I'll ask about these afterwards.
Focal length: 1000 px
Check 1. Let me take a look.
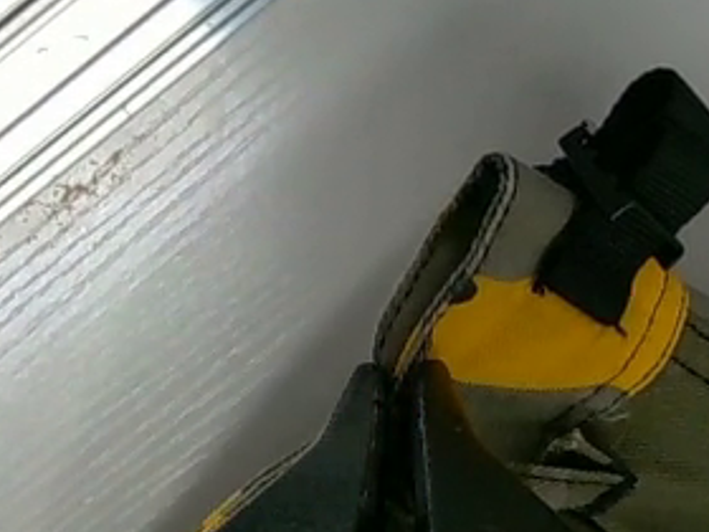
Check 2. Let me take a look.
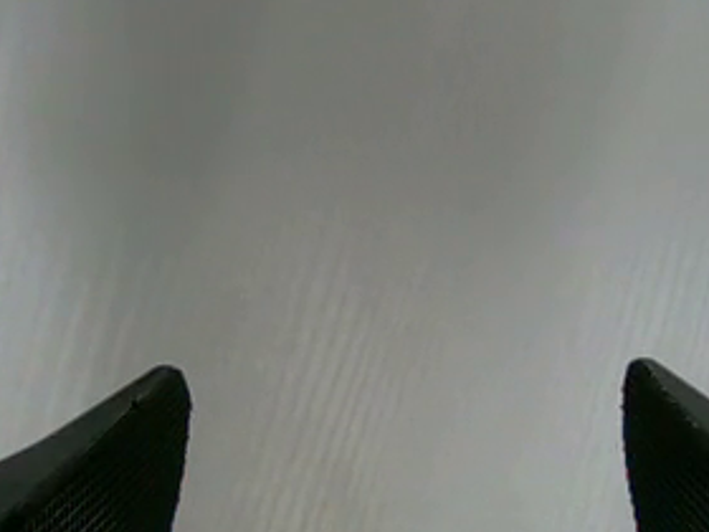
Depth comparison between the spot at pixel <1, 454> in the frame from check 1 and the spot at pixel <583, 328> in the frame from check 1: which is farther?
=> the spot at pixel <1, 454> in the frame from check 1
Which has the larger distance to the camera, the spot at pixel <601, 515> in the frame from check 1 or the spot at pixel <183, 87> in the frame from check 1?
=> the spot at pixel <183, 87> in the frame from check 1
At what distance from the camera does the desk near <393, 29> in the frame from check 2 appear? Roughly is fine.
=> around 26 cm
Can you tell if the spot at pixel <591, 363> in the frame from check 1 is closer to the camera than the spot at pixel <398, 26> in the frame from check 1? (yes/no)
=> yes
